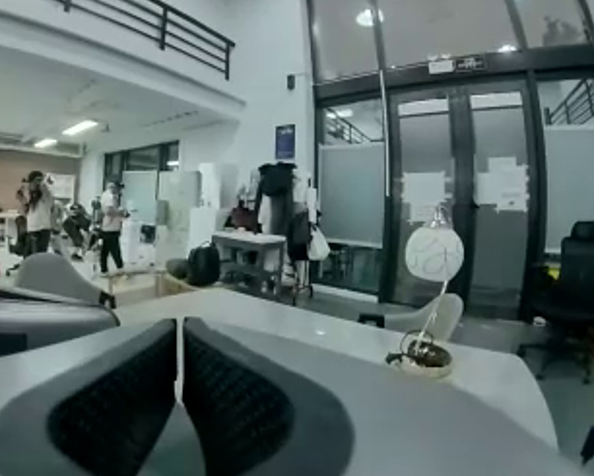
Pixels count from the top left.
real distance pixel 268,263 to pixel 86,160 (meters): 4.32
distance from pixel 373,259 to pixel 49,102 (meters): 4.91
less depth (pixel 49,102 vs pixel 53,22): pixel 53,22
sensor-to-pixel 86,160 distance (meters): 4.51
